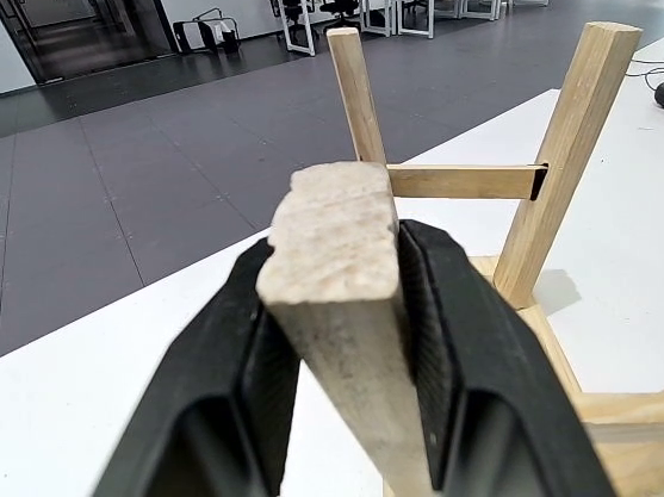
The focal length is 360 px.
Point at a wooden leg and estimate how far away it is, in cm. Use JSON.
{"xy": [608, 43], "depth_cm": 17.9}
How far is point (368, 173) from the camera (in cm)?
8.9
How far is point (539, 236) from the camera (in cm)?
25.8
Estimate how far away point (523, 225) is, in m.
0.264
